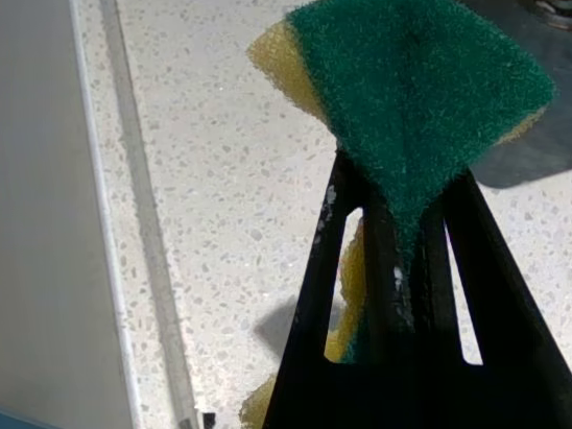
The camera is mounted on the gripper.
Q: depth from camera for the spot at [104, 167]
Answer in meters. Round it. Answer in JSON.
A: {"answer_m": 0.31}
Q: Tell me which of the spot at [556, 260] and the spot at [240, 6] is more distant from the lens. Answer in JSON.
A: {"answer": "spot at [240, 6]"}
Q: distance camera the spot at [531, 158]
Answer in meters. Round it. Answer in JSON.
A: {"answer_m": 0.56}
